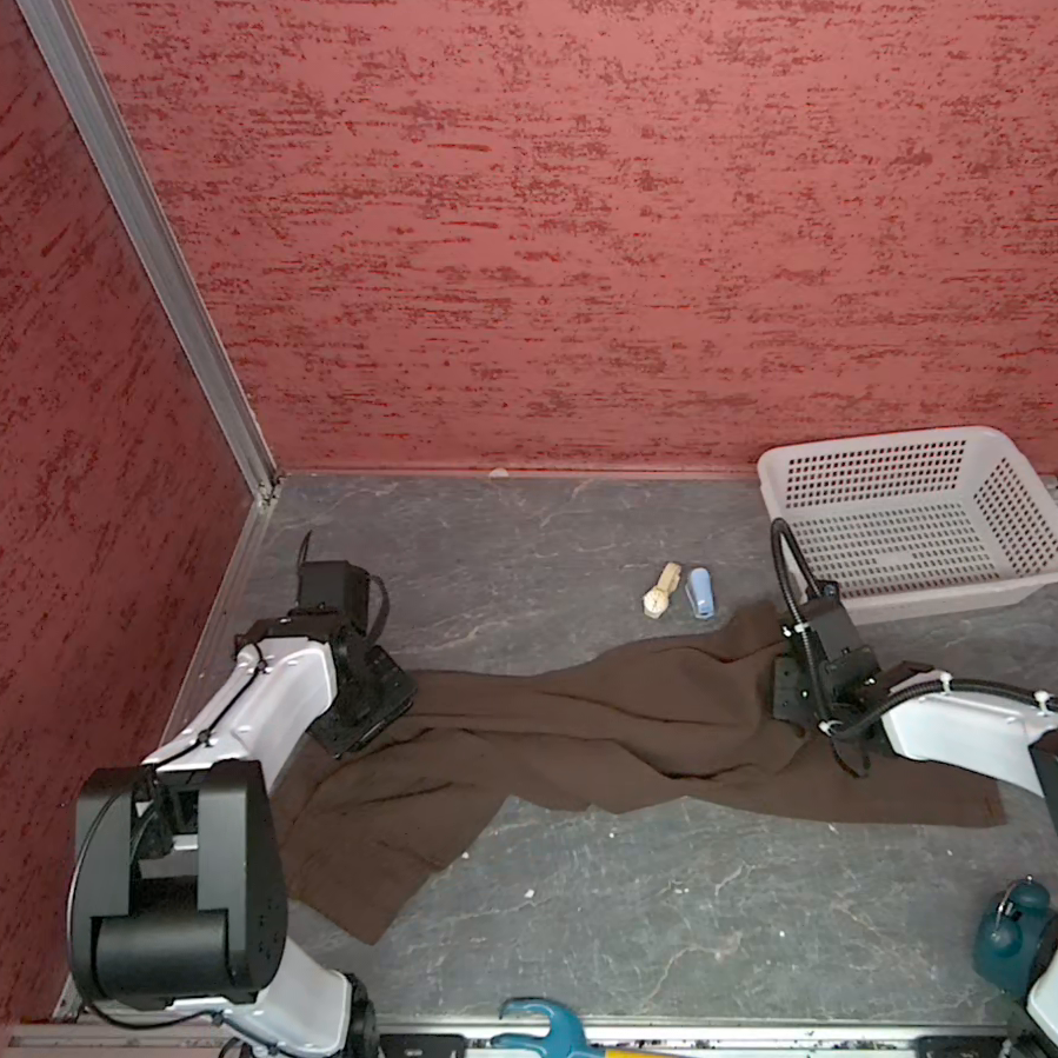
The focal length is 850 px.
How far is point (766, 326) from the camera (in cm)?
107.0
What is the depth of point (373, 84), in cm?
85.1
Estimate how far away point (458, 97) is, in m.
0.857
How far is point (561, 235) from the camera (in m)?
0.969
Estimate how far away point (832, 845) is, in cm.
90.2
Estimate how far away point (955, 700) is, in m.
0.637
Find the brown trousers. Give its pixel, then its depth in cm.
(686, 714), 96.4 cm
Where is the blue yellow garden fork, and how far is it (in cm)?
(564, 1039), 77.0 cm
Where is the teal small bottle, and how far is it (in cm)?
(1006, 943), 76.1 cm
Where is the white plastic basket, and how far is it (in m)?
(909, 525), 1.179 m
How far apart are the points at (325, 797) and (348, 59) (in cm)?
74.1
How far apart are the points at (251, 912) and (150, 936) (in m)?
0.052
